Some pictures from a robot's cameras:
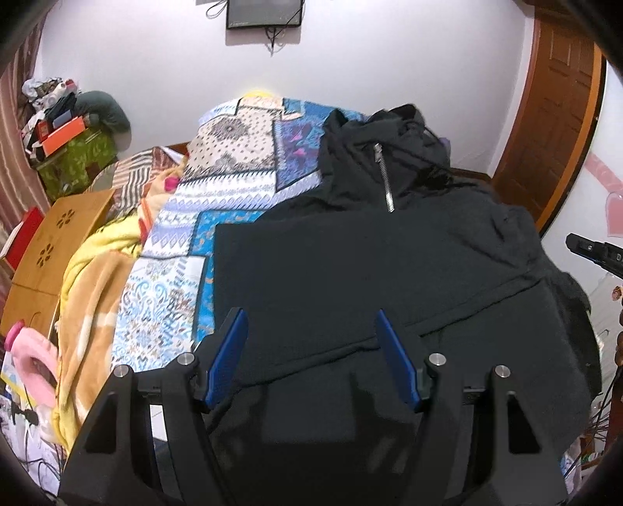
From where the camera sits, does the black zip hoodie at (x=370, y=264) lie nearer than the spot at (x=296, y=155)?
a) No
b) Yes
b
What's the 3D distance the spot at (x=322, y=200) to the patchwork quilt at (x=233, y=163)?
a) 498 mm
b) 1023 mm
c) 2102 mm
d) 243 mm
d
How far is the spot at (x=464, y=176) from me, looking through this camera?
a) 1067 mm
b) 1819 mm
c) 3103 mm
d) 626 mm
b
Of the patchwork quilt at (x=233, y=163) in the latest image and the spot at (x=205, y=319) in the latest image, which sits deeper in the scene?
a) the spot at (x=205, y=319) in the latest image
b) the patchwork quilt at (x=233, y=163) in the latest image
b
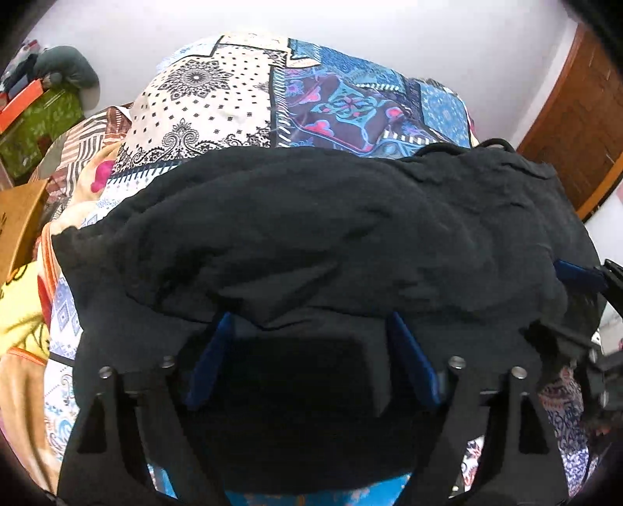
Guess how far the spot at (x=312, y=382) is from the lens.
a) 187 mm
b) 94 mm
b
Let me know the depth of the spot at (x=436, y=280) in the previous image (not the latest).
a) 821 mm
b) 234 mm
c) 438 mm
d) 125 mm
b
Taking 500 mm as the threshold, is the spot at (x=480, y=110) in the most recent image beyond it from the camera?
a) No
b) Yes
b
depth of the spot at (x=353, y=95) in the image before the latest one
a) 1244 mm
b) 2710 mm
a
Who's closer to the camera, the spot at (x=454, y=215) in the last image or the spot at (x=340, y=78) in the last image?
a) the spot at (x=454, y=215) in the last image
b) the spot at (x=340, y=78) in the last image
a
